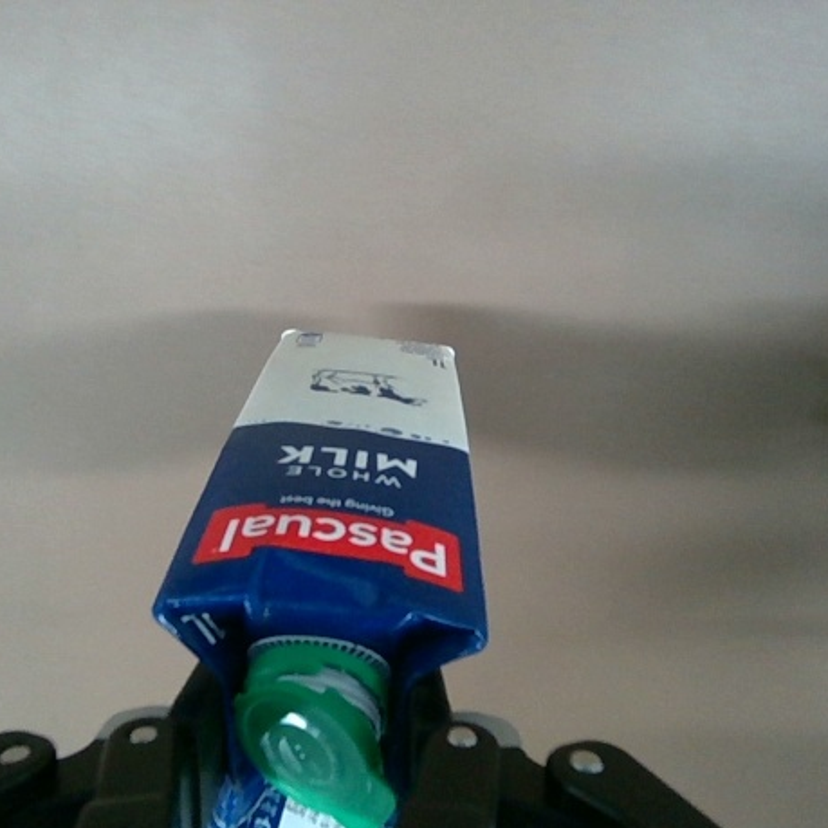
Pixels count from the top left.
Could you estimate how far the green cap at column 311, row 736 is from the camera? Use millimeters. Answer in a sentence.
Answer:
The distance between the lens and the green cap at column 311, row 736 is 129 millimeters.
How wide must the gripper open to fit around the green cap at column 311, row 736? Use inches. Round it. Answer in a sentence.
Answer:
To grasp the green cap at column 311, row 736, the gripper must open about 1 inch.
